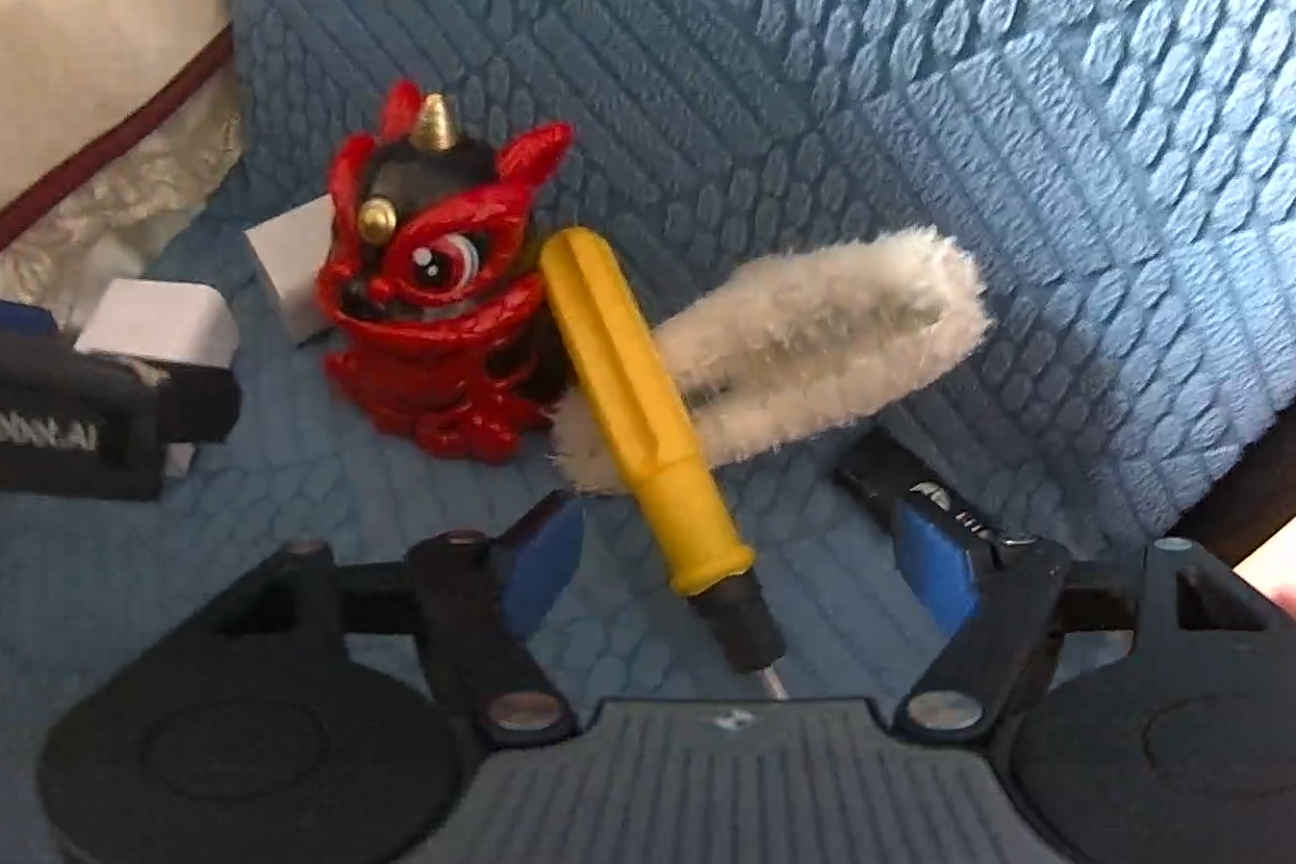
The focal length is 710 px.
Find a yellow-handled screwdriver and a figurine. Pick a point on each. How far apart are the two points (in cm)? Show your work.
Yellow-handled screwdriver: pixel (640, 394), depth: about 16.0 cm
Figurine: pixel (438, 308), depth: about 15.1 cm
Difference in the image plane: about 5.0 cm
Depth difference = 16.0 - 15.1 = 0.9 cm
Distance = sqrt(difference in the image plane^2 + depth difference^2) = sqrt(5.0^2 + 0.9^2) = 5.1 cm
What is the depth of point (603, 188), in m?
0.20
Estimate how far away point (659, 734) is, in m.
0.05
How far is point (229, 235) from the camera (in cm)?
21.4
